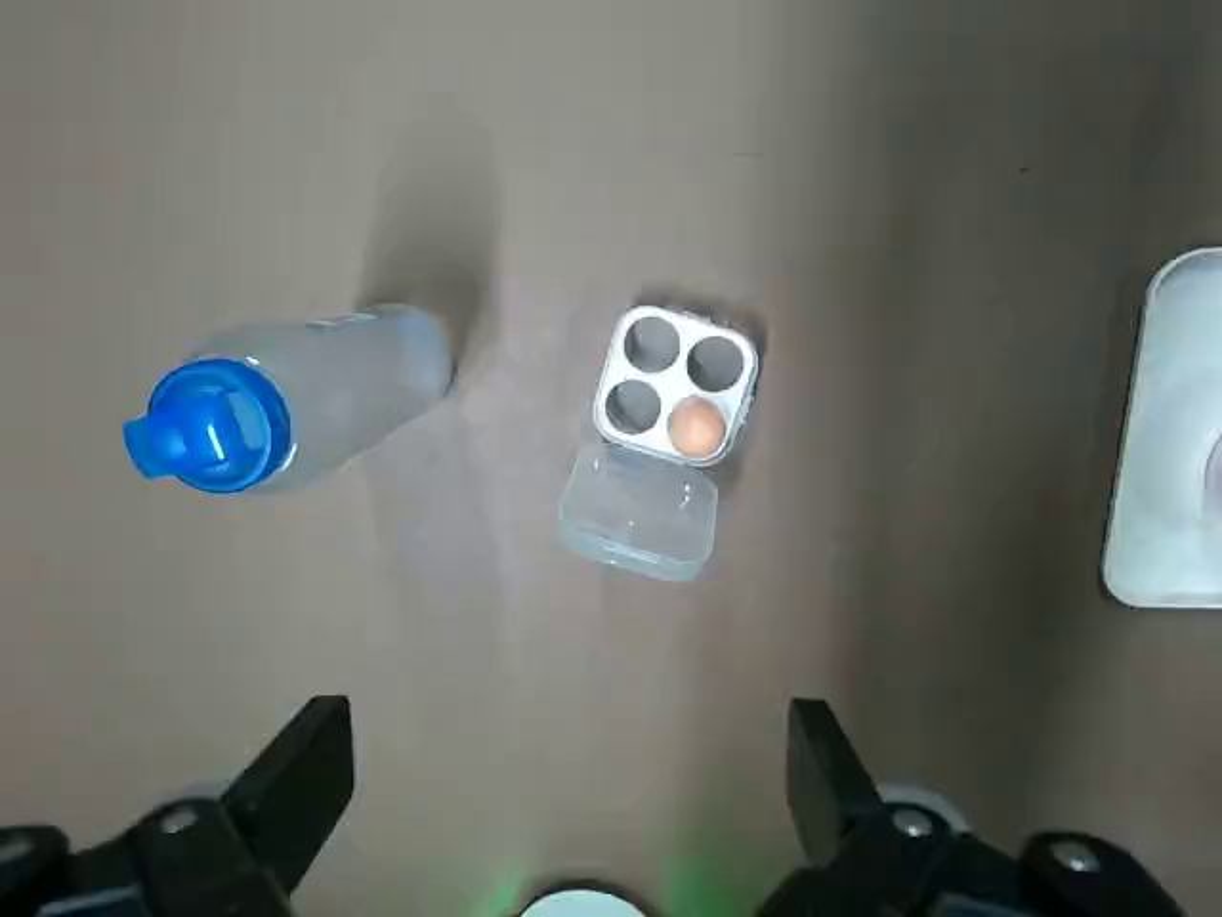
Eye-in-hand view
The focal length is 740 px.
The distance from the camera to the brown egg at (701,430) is 514 mm.
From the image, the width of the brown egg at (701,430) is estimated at 40 mm.
